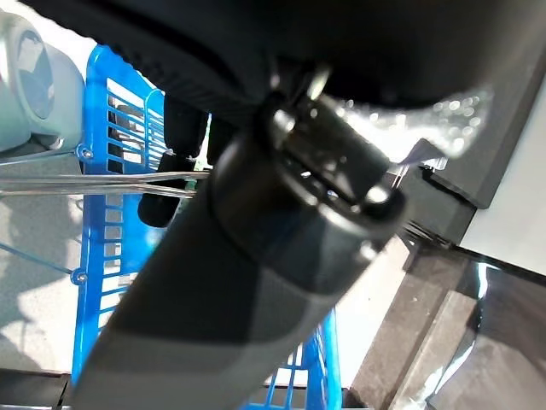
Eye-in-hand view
(1) What distance is point [406, 353] from the camera at (mm)? Tell me briefly.
Solution: The distance from the camera to point [406, 353] is 731mm.
(2) Please report the distance between the lens and point [483, 195]. Give it in mm. Tell me briefly.
Solution: The distance from the camera to point [483, 195] is 585mm.
(3) From where the camera stands, is point [352, 324] or point [427, 224] closer? Use a full sentence.
Solution: Point [352, 324] and point [427, 224] differ in depth, and the closer of them is point [427, 224].
(4) Estimate depth: point [33, 287]. Give it in mm. Tell me briefly.
Solution: The camera sees point [33, 287] at a depth of 407mm.
(5) For the log: distance between point [427, 224] and point [525, 130] (mm)? Tell me briefly.
Solution: A string stretched from point [427, 224] to point [525, 130] would measure 342mm.
(6) Does point [525, 130] lie beyond 1000mm of the camera? Return a boolean.
Solution: False
